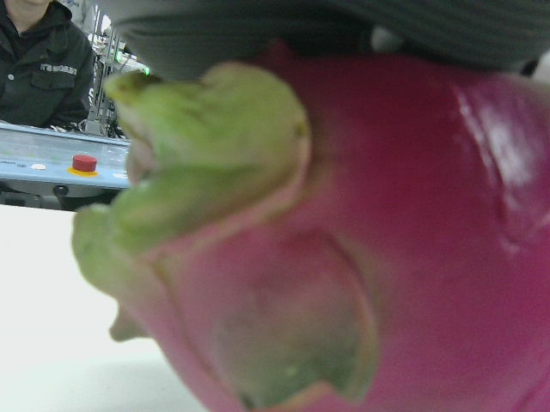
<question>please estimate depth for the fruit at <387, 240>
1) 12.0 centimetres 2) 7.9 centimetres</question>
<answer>2</answer>
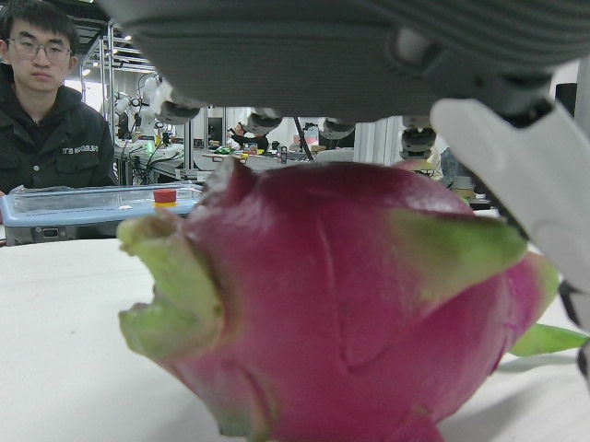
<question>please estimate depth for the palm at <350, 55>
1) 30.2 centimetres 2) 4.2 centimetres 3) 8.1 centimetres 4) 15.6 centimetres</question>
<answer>3</answer>
